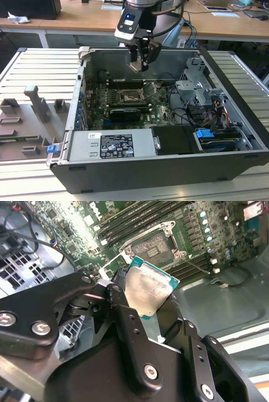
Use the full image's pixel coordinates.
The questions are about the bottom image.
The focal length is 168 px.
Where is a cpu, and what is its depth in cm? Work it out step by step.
Position in the image: (147, 290)
Edge pixels: (125, 278), (164, 301)
Apparent size = √((164 - 125)² + (301 - 278)²) = 45 px
Actual size ≈ 4.0 cm
Depth = focal length · actual size / apparent size = 168 · 4.0 / 45 = 14.9 cm
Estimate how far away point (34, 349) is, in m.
0.06
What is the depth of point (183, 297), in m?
0.31
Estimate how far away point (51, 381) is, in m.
0.05
